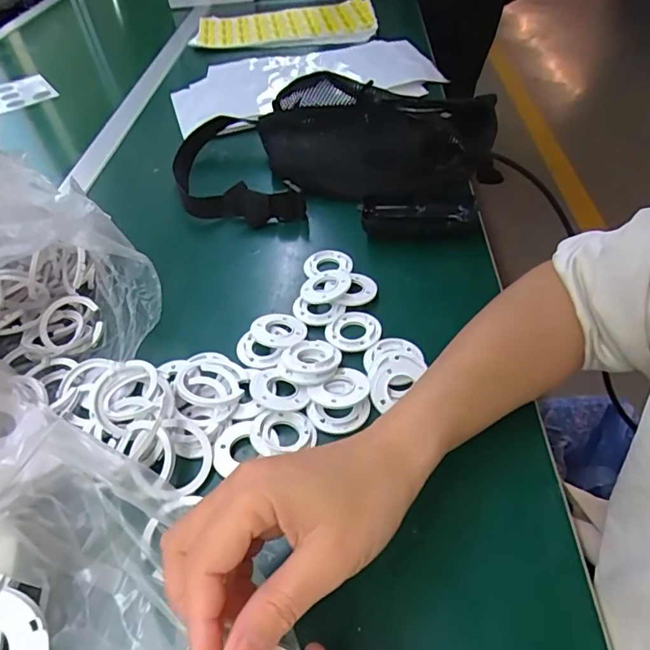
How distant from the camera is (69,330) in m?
0.43

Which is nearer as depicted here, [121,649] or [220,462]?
[121,649]

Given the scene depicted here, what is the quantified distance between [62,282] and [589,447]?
3.336ft

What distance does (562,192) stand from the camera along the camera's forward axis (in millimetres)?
644

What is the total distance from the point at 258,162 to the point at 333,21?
69.9 centimetres

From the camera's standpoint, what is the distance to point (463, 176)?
0.58 meters

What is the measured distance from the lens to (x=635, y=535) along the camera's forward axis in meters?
0.30

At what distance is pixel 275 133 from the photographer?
0.63 meters

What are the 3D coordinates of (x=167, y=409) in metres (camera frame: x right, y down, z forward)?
(-0.108, 0.058, 0.346)

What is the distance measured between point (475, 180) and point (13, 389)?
0.51 metres

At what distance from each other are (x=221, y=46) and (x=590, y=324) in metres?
0.97

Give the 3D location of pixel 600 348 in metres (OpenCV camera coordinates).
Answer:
(0.189, 0.016, 0.346)

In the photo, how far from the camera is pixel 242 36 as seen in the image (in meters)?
1.06

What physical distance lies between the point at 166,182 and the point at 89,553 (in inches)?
17.78

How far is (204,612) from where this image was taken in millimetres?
202

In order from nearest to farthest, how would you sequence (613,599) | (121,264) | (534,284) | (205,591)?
(205,591) → (613,599) → (534,284) → (121,264)

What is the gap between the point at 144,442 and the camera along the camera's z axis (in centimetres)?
32.1

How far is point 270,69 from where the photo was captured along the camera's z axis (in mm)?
927

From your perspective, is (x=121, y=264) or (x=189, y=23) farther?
(x=189, y=23)

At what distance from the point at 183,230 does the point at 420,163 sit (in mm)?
270

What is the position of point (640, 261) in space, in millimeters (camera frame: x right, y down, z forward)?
(184, -37, 295)

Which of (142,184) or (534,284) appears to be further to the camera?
(142,184)

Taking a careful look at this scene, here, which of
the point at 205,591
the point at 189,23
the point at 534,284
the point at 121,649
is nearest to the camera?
the point at 205,591
